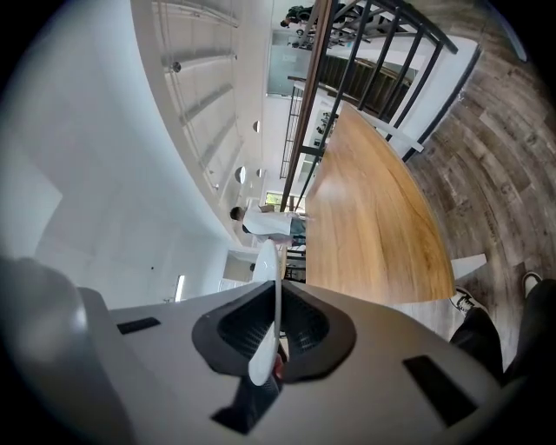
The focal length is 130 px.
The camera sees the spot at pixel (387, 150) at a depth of 31 cm.
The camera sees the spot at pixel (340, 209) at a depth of 60 cm.
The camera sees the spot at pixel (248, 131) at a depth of 480 cm.
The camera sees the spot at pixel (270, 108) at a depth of 420 cm.
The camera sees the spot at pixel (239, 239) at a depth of 389 cm.
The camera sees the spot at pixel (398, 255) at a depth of 25 cm.
